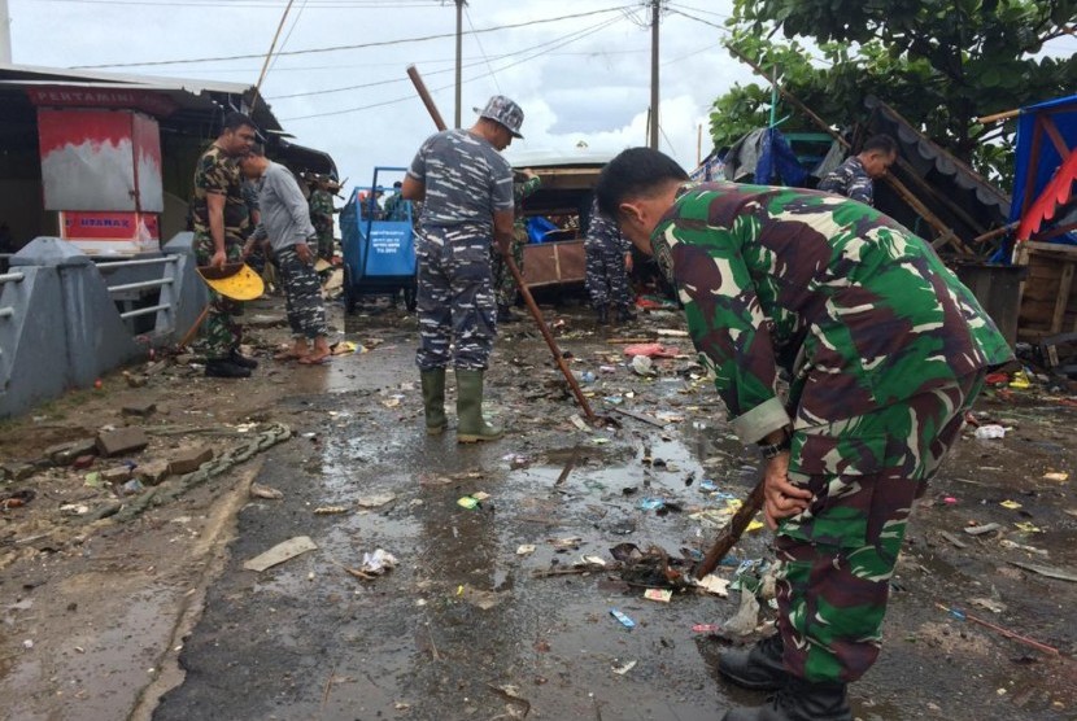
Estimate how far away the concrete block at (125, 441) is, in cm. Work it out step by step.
Opposite edges: (96, 446), (147, 436)
Physical span ≈ 29.8 cm
Span in the image = √((147 - 96)² + (446 - 436)²) = 52 px
Focal length ≈ 780 px
Depth = focal length · physical span / span in the image = 780 · 29.8 / 52 = 447.0 cm
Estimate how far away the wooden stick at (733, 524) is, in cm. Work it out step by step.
Opposite edges: (763, 487), (695, 578)
Physical span ≈ 37.5 cm
Span in the image = √((763 - 695)² + (578 - 487)²) = 114 px
Depth = focal length · physical span / span in the image = 780 · 37.5 / 114 = 256.6 cm
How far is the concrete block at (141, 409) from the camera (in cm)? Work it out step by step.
Opposite edges: (120, 409), (157, 409)
Physical span ≈ 24.7 cm
Span in the image = 157 - 120 = 37 px
Depth = focal length · physical span / span in the image = 780 · 24.7 / 37 = 520.7 cm
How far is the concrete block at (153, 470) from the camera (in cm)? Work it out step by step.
Opposite edges: (134, 471), (168, 471)
Physical span ≈ 17.3 cm
Span in the image = 168 - 134 = 34 px
Depth = focal length · physical span / span in the image = 780 · 17.3 / 34 = 396.9 cm
